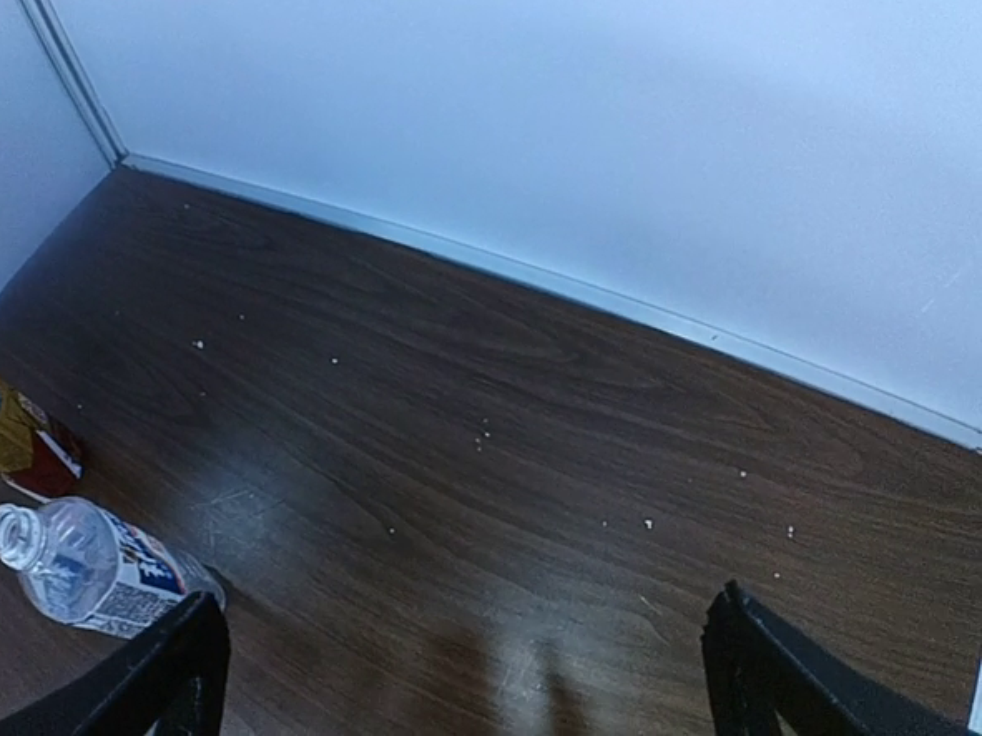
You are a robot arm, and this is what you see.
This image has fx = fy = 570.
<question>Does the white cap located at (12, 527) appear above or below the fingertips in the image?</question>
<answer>In the image, the white cap located at (12, 527) is above the fingertips.</answer>
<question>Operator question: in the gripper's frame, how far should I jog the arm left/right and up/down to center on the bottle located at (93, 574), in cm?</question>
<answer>The sideways and vertical offset from the gripper's axis to the bottle located at (93, 574) is 18.8 cm to the left and 11.7 cm down.</answer>
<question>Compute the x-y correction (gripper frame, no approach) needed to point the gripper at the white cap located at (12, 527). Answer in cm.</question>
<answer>Aligning the claw with the white cap located at (12, 527) in the gripper's frame takes 22.2 cm to the left and 8.3 cm down.</answer>
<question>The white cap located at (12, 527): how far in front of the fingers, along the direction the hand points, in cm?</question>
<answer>To be level with the white cap located at (12, 527), the gripper must still advance 8.7 cm.</answer>
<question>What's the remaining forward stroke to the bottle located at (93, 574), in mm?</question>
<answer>Along where the gripper points, the separation between its tips and the bottle located at (93, 574) is 97 mm.</answer>
